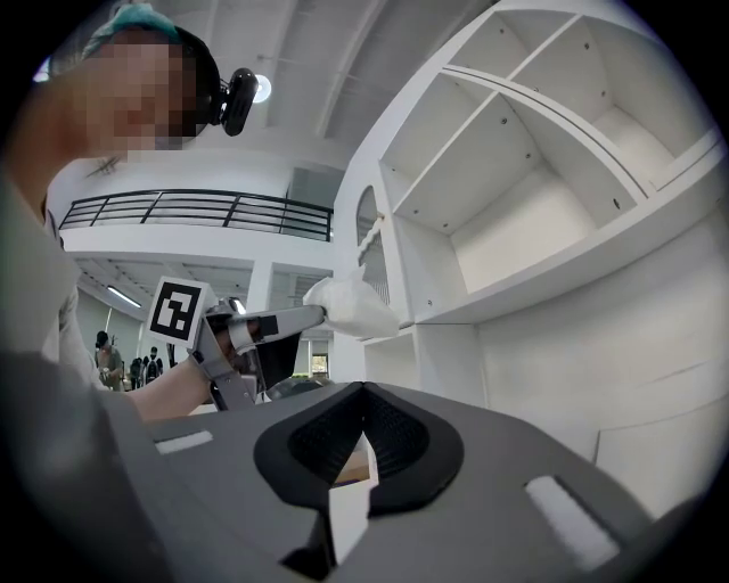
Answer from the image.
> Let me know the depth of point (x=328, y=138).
3175 millimetres
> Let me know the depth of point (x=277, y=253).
1998 millimetres
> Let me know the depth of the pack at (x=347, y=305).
196 millimetres
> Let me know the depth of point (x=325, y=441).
64 millimetres
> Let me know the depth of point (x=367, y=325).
202 millimetres
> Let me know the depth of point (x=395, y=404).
76 millimetres
